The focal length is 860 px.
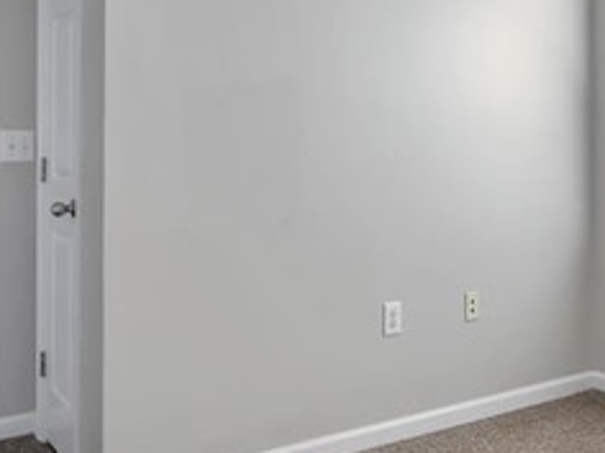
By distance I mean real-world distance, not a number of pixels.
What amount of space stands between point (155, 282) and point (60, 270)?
63cm

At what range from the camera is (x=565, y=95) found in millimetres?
3640

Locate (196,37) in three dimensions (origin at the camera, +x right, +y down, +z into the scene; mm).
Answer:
(-329, -602, 2744)

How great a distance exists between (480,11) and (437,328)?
4.18ft

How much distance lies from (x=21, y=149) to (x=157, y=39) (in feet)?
3.24

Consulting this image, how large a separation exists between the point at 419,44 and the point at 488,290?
104 centimetres

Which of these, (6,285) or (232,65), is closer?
(232,65)

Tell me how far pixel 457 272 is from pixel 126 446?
1400 mm

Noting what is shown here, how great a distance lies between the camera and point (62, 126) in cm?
315

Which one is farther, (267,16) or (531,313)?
(531,313)

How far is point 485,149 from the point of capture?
3.43 metres

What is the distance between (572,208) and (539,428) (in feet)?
3.20

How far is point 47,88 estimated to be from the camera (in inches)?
130

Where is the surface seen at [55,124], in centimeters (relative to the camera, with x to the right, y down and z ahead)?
(-88, -38, 322)

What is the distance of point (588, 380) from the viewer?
3.79 metres

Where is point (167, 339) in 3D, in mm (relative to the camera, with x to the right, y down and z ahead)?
(-407, 344, 2772)

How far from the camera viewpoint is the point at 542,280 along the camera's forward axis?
363cm

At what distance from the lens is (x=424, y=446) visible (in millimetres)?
3201

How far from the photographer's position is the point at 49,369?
3358mm

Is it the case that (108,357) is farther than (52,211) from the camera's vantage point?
No

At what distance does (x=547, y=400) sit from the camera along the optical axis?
365 cm
